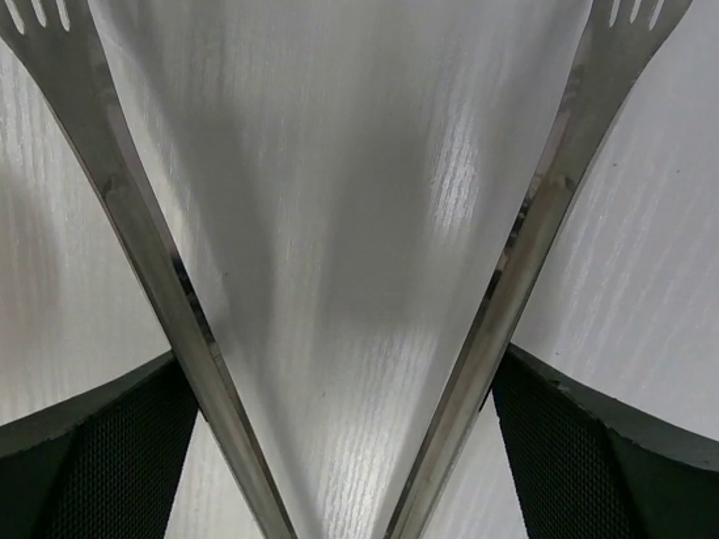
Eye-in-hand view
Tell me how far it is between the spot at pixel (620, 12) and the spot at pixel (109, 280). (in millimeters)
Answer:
Roughly 141 millimetres.
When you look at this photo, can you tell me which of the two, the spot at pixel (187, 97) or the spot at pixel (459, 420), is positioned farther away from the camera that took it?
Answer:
The spot at pixel (459, 420).
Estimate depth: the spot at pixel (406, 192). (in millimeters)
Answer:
Roughly 131 millimetres.
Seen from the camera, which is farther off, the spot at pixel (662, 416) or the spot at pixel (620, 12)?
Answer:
The spot at pixel (662, 416).
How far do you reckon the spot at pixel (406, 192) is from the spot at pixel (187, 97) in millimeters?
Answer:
Roughly 57 millimetres.
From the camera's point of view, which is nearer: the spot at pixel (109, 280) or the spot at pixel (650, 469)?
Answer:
The spot at pixel (650, 469).
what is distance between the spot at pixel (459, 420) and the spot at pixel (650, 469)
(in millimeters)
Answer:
Roughly 82 millimetres.
